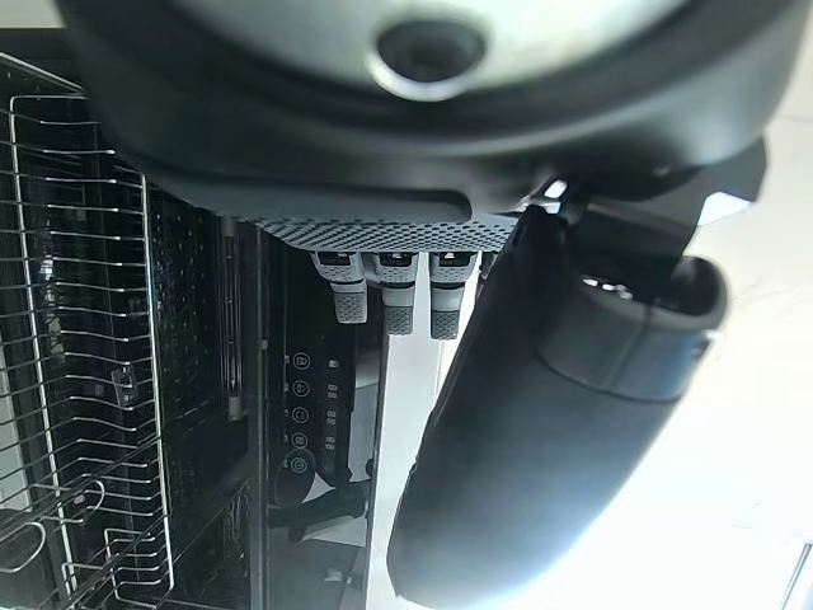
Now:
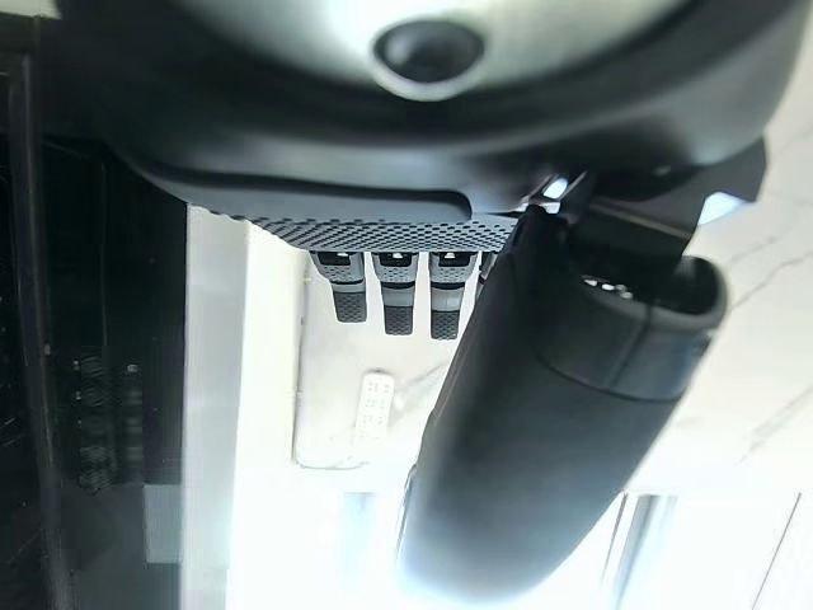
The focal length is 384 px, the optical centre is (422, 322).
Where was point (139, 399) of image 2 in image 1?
[334, 393]
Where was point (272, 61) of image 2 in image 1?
on the gripper
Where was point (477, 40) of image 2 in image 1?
on the gripper
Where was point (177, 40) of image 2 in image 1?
on the gripper
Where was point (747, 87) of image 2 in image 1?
on the gripper
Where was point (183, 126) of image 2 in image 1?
on the gripper
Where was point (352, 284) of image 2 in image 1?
on the gripper
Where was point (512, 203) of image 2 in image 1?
on the gripper
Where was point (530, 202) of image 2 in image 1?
on the gripper
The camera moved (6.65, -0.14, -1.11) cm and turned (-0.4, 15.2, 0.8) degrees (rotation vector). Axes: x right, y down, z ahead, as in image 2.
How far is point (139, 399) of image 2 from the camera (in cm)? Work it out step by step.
Same point in image 1: (334, 393)
Lens distortion: small
Without the rotation = (334, 393) rotated by (0.4, -15.2, -0.8) degrees = (218, 400)
Disparity in x = 218 - 139 = 79 px
Pixels from centre = 218 - 422 = -204 px
Depth = (focal length · move right - pixels from centre · move ahead) / disparity = (384 · 6.65 - (-204) · (-1.11)) / 79 = (2553.6 - 226.44) / 79 = 2327.16 / 79 = 29.5 cm
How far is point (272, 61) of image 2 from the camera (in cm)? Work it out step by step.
Same point in image 1: it moves with the camera, so can't triangulate
Depth ≈ 4.3 cm
